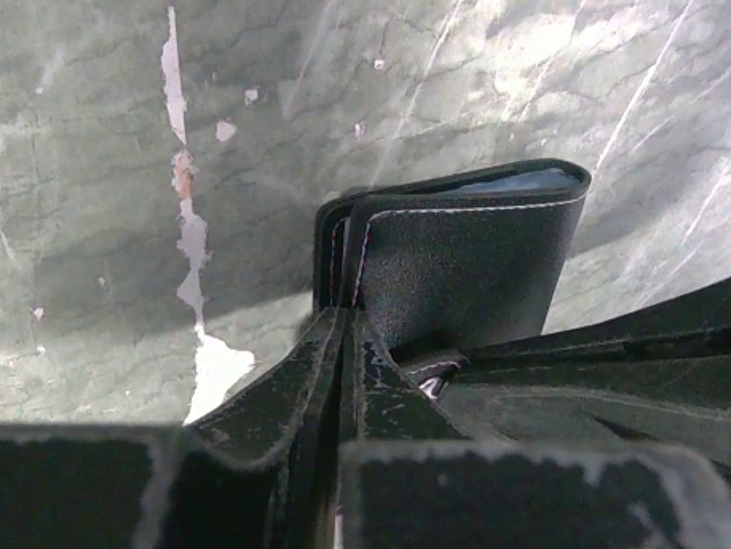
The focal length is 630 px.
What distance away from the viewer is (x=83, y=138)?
111 millimetres

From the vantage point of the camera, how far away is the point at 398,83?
13.7 cm

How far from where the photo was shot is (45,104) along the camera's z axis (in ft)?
0.343

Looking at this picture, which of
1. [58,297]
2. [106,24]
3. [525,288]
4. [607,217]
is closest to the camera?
[106,24]

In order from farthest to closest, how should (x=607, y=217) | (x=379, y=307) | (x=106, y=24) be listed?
1. (x=607, y=217)
2. (x=379, y=307)
3. (x=106, y=24)

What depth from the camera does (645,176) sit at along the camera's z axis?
20.4 cm

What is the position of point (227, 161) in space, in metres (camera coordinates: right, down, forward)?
(-0.028, -0.023, 0.127)

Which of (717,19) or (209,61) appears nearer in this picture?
(209,61)

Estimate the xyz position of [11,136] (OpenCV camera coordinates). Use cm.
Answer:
(-6.0, -2.3, 10.5)

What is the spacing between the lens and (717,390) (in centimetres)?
12.4

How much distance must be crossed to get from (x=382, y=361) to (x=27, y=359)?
0.251 ft

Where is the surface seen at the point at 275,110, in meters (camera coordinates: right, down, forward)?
(-0.018, -0.033, 0.126)

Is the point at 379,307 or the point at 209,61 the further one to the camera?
the point at 379,307

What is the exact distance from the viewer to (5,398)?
13.3cm

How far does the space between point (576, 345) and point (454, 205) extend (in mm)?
46

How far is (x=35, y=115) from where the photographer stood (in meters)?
0.105

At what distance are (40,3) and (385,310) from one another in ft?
0.303

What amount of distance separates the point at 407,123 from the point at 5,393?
10.5 centimetres

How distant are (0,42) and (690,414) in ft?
0.466

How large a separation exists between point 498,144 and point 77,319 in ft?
0.359

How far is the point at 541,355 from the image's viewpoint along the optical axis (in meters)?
0.154

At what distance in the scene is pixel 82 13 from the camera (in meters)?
0.099
